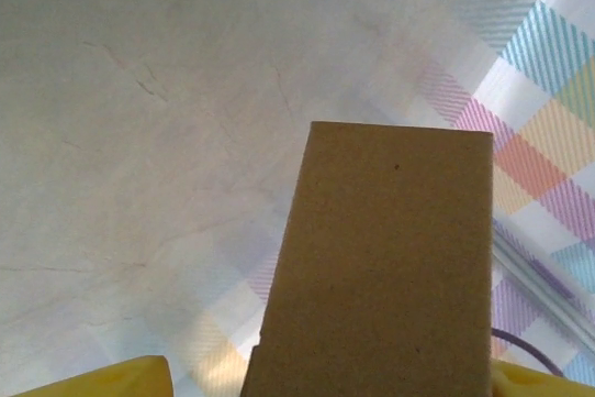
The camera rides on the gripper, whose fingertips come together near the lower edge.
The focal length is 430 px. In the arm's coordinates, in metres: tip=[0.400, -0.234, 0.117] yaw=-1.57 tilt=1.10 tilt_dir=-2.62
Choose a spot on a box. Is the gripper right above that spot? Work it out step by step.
Box: pixel (378, 315)
Going straight down, the gripper lands at: (49, 97)
Offset right in the image ≈ 0.018 m
Offset up in the image ≈ 0.019 m (measured parallel to the ground, though from here the point appears below the landing spot)
Image right, in the arm's axes = (cos(yaw), sin(yaw)) = (cos(-1.57), sin(-1.57)) = (0.001, -1.000)
Image up, in the arm's axes = (-sin(yaw), cos(yaw)) = (1.000, 0.001)
Move = offset right × image right + offset up × image up = 0.018 × (0.001, -1.000) + 0.019 × (1.000, 0.001) = (0.019, -0.018) m
Target = tip + move = (0.400, -0.234) + (0.019, -0.018) = (0.419, -0.252) m
Length of the move = √(0.019² + (-0.018)²) = 0.026 m
Lined up (within 0.02 m)? 0.026 ≥ 0.02, so no
